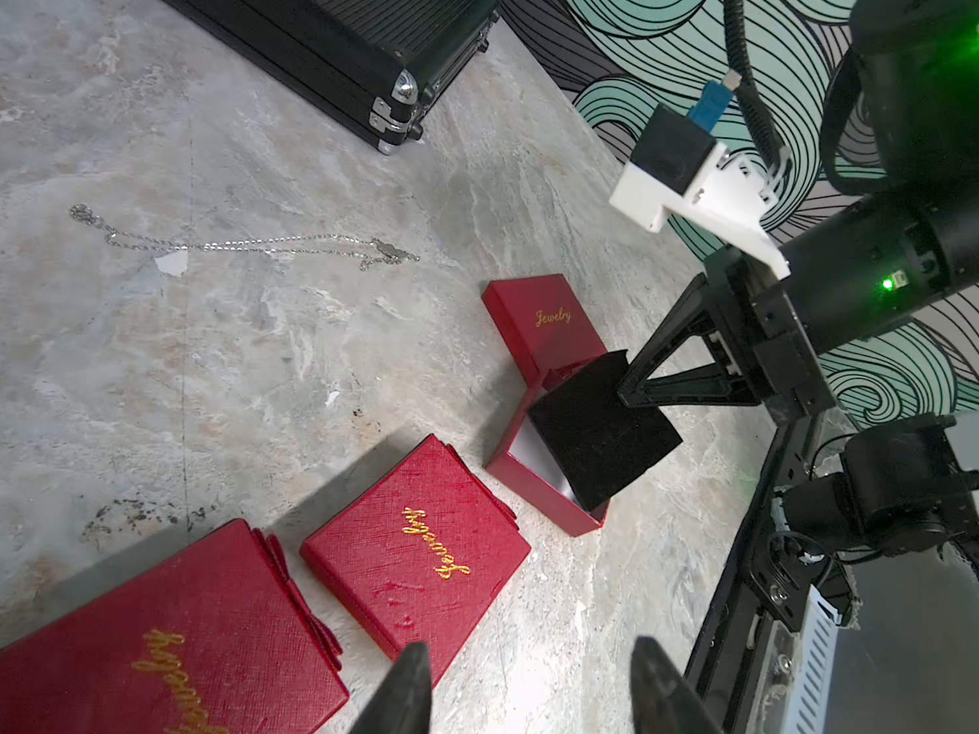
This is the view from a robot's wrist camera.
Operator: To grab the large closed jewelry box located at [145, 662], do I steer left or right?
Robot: left
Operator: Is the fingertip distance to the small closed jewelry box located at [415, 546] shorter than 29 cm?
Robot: yep
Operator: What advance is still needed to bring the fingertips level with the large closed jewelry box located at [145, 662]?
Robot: around 37 mm
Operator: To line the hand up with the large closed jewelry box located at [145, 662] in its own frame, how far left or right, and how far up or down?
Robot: 135 mm to the left, 58 mm down
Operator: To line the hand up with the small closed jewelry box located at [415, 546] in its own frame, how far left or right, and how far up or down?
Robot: 57 mm to the left, 71 mm down
